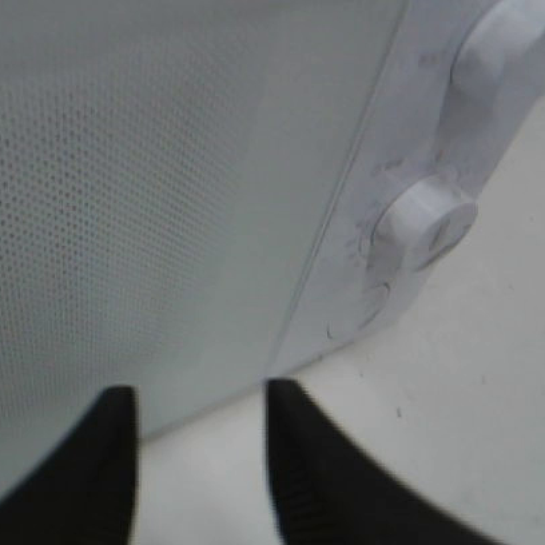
In the camera frame, which vertical direction should the end effector take to avoid the microwave at (x=46, y=203): down or up?
(a) down
(b) up
a
Which way must the microwave at (x=46, y=203) move, left or right in the image, to line up with the gripper?
(a) right
(b) left
a
In the photo, does the microwave at (x=46, y=203) lie right or left of the round button at (x=526, y=40)?
(a) left
(b) right
a
To get to the round button at (x=526, y=40), what vertical direction in the photo does the microwave at (x=46, y=203) need to move in?
(a) up
(b) down
a
